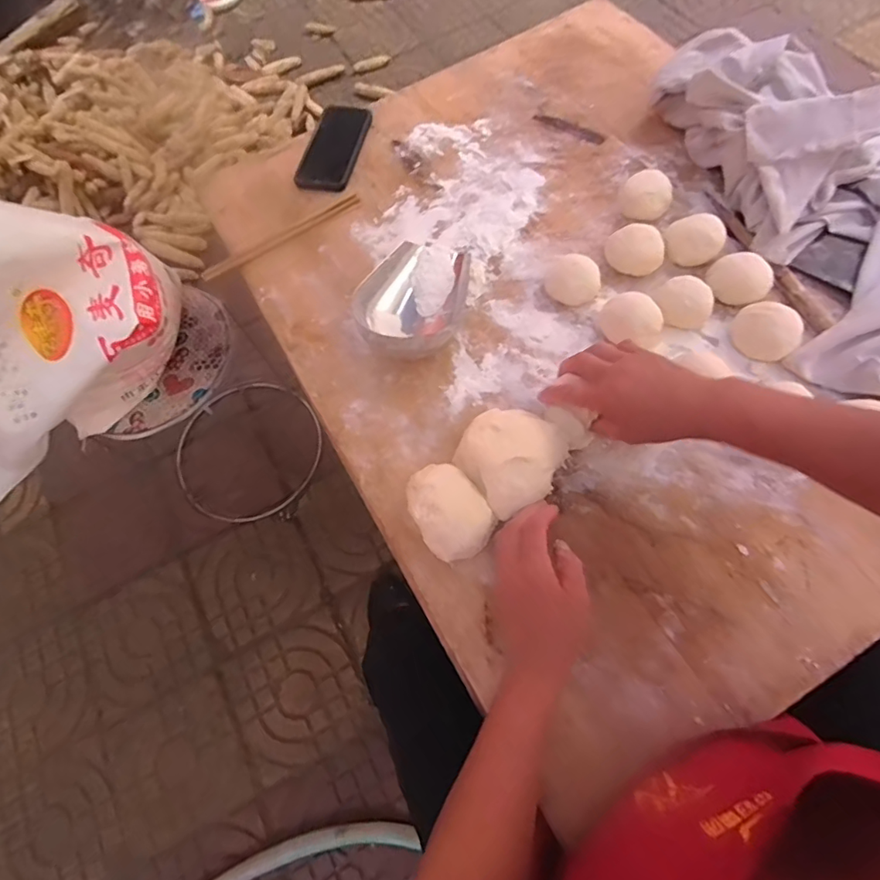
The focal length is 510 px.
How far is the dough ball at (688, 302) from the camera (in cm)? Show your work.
Edge pixels: (655, 300), (714, 300)
Real size ~ 6.9 cm
Apparent size = 714 - 655 = 59 px
Distance from the camera = focal length * real size / apparent size = 510 * 6.9 / 59 = 59.6 cm
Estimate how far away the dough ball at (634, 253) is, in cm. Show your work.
Edge pixels: (603, 250), (664, 250)
Real size ~ 7.5 cm
Apparent size = 664 - 603 = 61 px
Distance from the camera = focal length * real size / apparent size = 510 * 7.5 / 61 = 62.7 cm
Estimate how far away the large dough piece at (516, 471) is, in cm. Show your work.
Edge pixels: (479, 415), (545, 498)
Real size ~ 10.9 cm
Apparent size = sqrt((545 - 479)**2 + (498 - 415)**2) = 106 px
Distance from the camera = focal length * real size / apparent size = 510 * 10.9 / 106 = 52.4 cm
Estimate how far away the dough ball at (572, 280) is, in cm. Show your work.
Edge pixels: (543, 280), (601, 280)
Real size ~ 7.0 cm
Apparent size = 601 - 543 = 58 px
Distance from the camera = focal length * real size / apparent size = 510 * 7.0 / 58 = 61.6 cm
